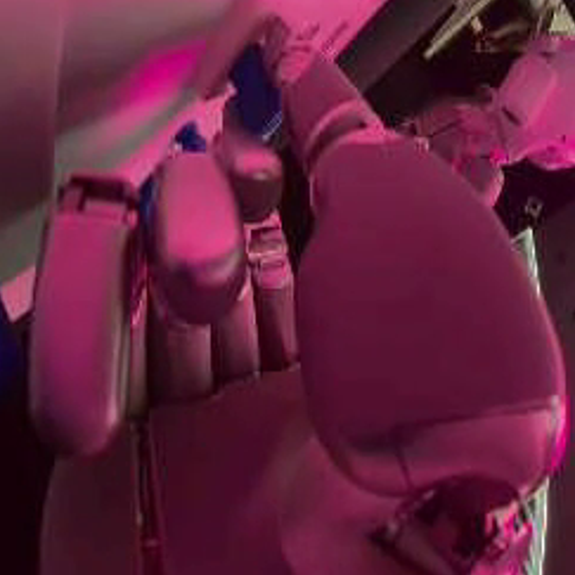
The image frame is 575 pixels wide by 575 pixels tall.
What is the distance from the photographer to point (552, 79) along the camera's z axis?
0.17 m

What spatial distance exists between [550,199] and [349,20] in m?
3.20

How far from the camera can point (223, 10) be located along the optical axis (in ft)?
0.30

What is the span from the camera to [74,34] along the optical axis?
0.06m

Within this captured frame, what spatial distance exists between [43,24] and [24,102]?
0.067 ft

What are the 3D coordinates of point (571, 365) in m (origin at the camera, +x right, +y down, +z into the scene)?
(1.687, 0.506, 1.486)

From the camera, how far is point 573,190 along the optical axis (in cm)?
207.9

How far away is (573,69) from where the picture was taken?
17.0 cm

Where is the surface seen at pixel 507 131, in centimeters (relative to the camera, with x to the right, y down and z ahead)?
(19.1, -9.8, 21.8)

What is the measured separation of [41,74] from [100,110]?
3.3 cm

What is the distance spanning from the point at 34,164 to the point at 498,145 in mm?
321

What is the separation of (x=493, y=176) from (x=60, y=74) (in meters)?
0.30

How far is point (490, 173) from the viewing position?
0.23m

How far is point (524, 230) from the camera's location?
253.9 centimetres

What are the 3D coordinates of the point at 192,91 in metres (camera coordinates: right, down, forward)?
(-0.044, -0.068, 0.126)

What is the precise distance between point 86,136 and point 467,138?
0.29m

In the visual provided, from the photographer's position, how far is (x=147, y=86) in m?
0.10

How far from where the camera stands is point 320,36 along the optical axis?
0.505 feet
